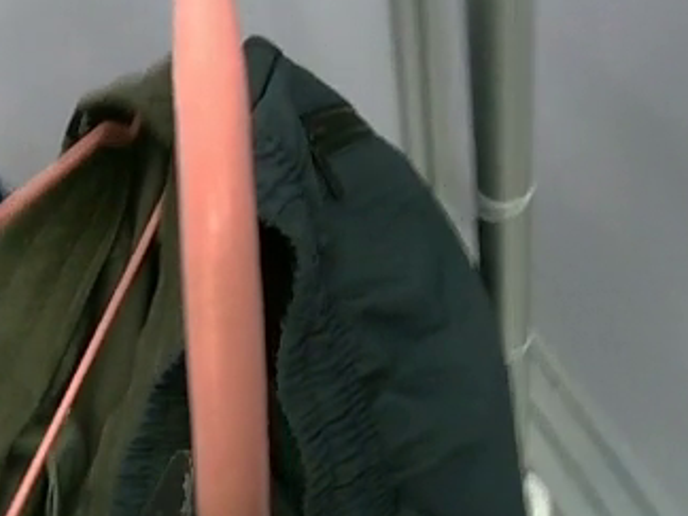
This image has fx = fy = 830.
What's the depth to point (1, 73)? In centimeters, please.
57.8
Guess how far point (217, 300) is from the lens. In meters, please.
0.074
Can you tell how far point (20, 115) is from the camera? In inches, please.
23.9
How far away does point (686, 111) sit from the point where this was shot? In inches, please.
17.1
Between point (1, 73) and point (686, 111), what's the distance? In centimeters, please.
43.3
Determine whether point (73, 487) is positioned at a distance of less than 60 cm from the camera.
Yes.
